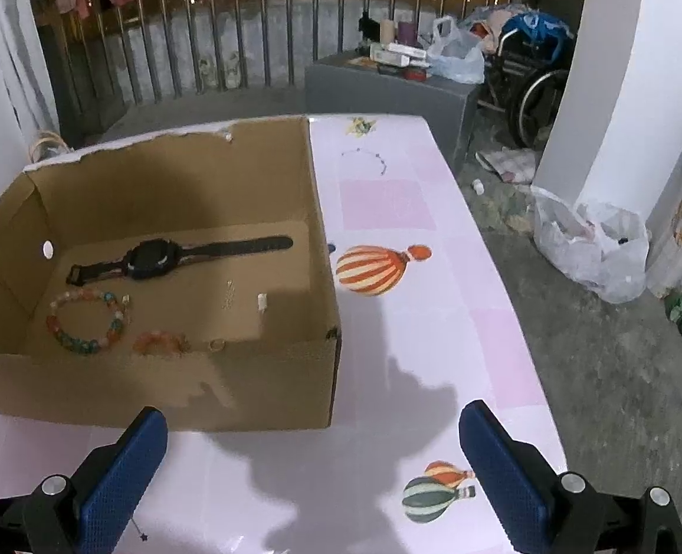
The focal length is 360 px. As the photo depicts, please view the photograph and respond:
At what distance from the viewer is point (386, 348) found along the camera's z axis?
0.27 metres

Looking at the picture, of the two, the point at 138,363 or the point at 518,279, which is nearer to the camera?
the point at 138,363

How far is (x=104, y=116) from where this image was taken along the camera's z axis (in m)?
1.63

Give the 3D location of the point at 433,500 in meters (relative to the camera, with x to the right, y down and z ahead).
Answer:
(0.061, 0.136, 0.189)

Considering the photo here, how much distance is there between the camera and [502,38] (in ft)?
3.82

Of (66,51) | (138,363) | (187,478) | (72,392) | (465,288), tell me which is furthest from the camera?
(66,51)

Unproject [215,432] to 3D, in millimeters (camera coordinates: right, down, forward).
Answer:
(-81, 100, 209)

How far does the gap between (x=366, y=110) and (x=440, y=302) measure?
97.8 cm

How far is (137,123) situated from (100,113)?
0.827 ft

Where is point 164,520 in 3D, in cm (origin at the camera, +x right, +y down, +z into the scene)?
(-10.7, 14.9, 16.7)

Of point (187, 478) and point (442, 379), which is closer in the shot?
point (187, 478)

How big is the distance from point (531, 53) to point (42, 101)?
1.94 meters

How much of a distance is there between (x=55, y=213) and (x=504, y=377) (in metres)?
0.46

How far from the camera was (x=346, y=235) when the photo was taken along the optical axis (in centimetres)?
34.9

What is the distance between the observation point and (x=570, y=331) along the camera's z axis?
2.919 feet

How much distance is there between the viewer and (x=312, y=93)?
1142 millimetres

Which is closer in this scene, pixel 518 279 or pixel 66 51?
pixel 518 279

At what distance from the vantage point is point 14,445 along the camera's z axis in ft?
0.58

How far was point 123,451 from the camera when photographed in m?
0.07

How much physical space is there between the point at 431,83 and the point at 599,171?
628 millimetres

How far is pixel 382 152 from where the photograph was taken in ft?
1.53

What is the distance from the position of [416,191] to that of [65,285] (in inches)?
15.69

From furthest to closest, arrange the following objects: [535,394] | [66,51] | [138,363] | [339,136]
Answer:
[66,51] > [339,136] > [535,394] > [138,363]
